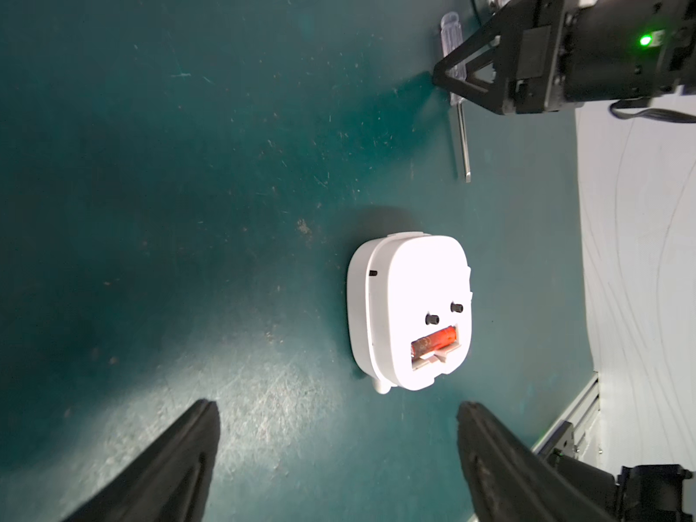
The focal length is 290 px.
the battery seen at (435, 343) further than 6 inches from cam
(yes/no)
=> Yes
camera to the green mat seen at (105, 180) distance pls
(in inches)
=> 4.4
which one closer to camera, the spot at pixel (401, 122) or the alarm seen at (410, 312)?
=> alarm seen at (410, 312)
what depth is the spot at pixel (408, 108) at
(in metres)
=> 0.232
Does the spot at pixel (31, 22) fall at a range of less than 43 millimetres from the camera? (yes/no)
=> No
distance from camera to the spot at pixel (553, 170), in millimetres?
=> 463
